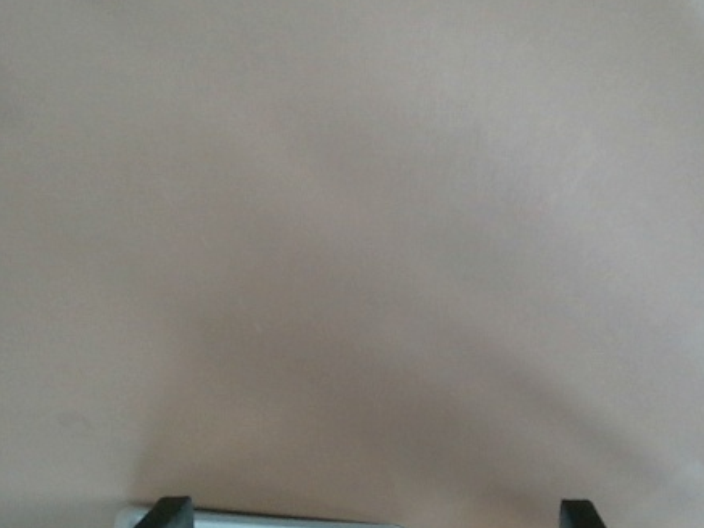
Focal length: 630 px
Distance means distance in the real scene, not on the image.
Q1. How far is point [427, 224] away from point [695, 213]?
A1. About 9.6 in

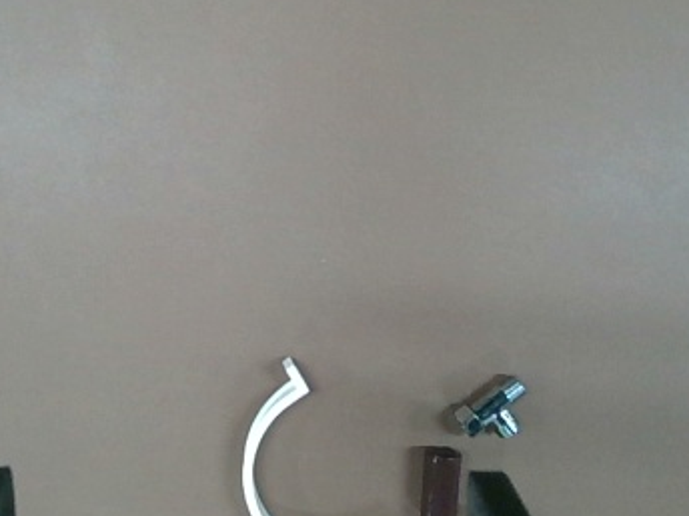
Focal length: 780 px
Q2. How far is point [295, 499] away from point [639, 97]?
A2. About 17.0 in

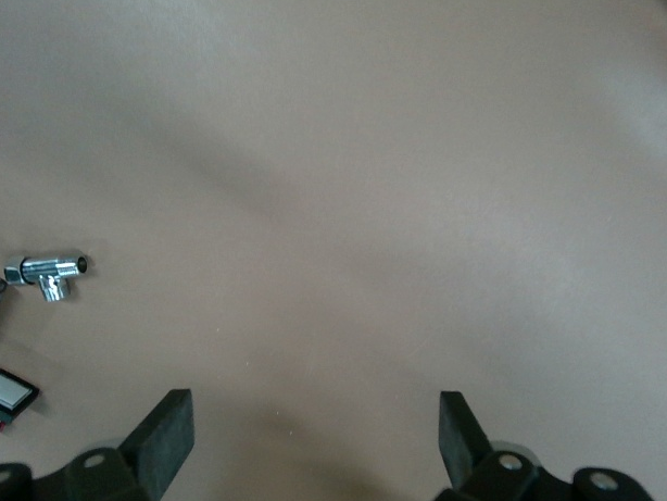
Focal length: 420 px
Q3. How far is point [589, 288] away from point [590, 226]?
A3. About 2.3 in

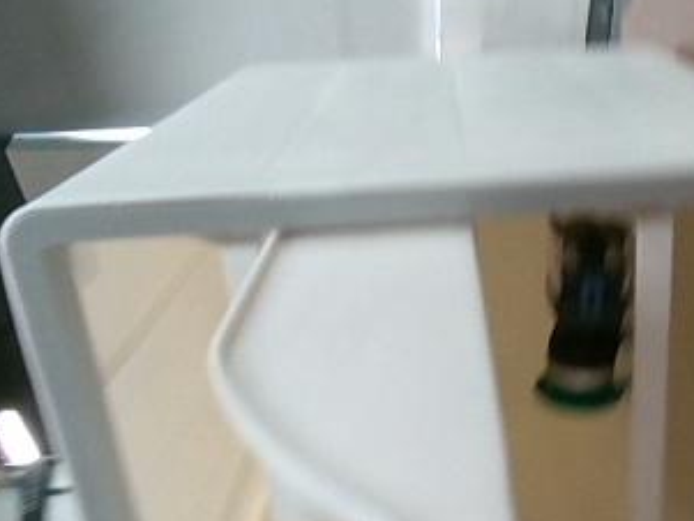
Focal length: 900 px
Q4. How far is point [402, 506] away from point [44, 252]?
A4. About 7.4 in

